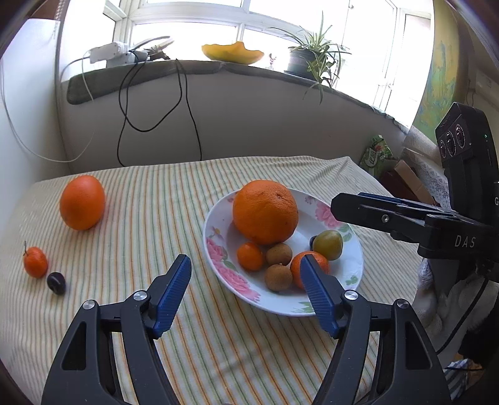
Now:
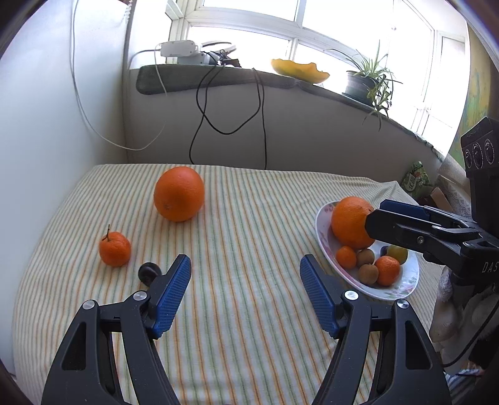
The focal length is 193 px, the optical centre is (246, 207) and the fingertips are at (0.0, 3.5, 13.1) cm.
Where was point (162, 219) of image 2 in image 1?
[72, 229]
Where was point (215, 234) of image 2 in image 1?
[112, 239]
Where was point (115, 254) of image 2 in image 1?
[32, 267]
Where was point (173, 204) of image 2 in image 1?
[71, 215]
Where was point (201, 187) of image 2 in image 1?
[98, 194]
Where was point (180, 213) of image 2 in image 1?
[78, 223]
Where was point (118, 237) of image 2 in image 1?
[34, 251]
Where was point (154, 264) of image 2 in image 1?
[59, 274]
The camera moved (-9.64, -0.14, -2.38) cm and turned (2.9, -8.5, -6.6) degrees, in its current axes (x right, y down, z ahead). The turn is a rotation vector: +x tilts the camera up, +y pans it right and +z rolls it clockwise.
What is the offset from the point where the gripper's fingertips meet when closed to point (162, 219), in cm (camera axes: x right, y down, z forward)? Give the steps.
Same point in image 1: (72, 229)
Lens distortion: too large to triangulate
Depth ≈ 23.2 cm
Right of the camera ≈ -10.8 cm
Down from the camera ≈ 1.6 cm
From the fingertips = (right, down, depth) − fingertips = (-10.8, 1.6, 23.2) − (0.0, 3.5, 13.1) = (-10.8, -1.9, 10.1) cm
Between the fingers? no
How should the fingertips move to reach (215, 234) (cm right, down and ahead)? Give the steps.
Same point in image 1: (112, 239)
Lens distortion: too large to triangulate
Depth ≈ 22.7 cm
Right of the camera = (x − centre x) × depth / focal length = (215 − 246) × 22.7 / 193 = -3.6 cm
Down from the camera = (y − centre y) × depth / focal length = (234 − 207) × 22.7 / 193 = 3.2 cm
From the fingertips = (right, down, depth) − fingertips = (-3.6, 3.2, 22.7) − (0.0, 3.5, 13.1) = (-3.6, -0.3, 9.6) cm
Between the fingers? no
